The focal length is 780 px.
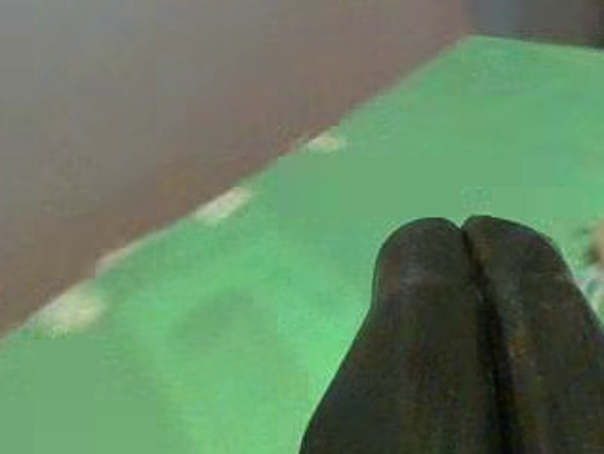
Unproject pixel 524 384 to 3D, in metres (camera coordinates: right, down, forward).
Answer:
(0.019, 0.013, 0.065)

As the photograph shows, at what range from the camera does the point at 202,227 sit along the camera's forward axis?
2.056 ft

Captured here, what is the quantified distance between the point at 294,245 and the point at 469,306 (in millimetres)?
504

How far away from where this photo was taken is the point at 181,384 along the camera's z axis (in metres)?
0.495

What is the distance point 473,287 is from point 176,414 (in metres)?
0.418

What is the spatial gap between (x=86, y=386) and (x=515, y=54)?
511mm

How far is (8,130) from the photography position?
90.6cm

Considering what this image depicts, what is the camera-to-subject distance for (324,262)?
0.553m

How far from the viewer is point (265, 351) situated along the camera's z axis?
0.496m

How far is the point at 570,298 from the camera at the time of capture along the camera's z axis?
0.076 metres

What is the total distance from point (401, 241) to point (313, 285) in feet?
1.461

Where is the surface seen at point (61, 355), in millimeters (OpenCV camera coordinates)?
(-157, 85, 546)

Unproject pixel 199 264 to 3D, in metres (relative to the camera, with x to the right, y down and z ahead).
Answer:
(-0.073, 0.028, 0.590)

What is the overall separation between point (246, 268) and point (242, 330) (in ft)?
0.212

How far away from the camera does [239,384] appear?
0.481m

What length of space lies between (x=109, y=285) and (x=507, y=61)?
43.4 centimetres

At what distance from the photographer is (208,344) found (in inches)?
20.33

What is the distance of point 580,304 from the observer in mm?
75
